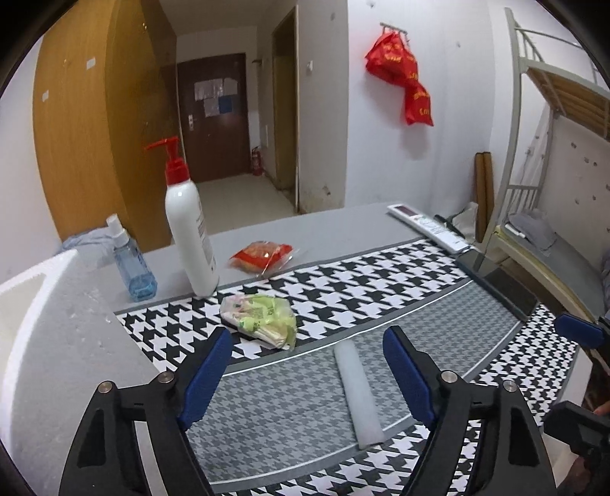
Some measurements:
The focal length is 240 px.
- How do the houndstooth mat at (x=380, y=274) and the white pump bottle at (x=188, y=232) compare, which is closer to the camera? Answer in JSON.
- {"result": "white pump bottle"}
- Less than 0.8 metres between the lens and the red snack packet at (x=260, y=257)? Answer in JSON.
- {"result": true}
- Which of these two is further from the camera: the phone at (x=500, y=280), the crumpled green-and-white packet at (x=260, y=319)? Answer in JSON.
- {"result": "phone"}
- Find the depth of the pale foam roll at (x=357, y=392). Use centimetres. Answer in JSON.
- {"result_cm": 18.0}
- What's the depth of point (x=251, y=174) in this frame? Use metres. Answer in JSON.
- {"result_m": 3.492}
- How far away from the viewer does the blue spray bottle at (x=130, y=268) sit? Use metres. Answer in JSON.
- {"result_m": 0.255}
